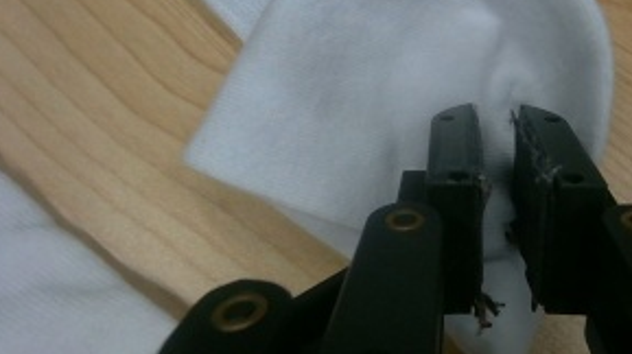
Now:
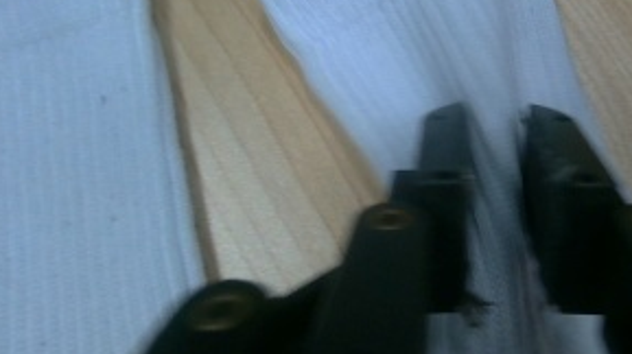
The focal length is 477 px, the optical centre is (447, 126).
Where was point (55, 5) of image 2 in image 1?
out of view
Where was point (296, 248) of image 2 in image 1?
[74, 107]
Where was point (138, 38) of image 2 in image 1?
out of view
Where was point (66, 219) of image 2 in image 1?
out of view
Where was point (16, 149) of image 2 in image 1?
out of view
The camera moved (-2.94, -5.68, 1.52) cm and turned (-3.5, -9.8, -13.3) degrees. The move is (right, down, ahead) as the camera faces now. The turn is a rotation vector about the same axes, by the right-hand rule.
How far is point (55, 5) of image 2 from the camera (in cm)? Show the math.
Same point in image 1: out of view, so can't triangulate
Depth by eye ≈ 11.4 cm
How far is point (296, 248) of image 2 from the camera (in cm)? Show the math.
Same point in image 1: (74, 107)
Lens distortion: small
Corrected for the turn = (74, 107) rotated by (3.5, 9.8, 13.3) degrees = (203, 13)
Parallax in y = 13 − 248 = -235 px
Pixels from centre = 13 − 126 = -113 px
Depth = (focal length × move down − pixels from centre × move ahead) / parallax = (477 × (-5.68) − (-113) × 1.52) / (-235) = (-2709.36 − (-171.76)) / (-235) = -2537.6 / (-235) = 10.8 cm
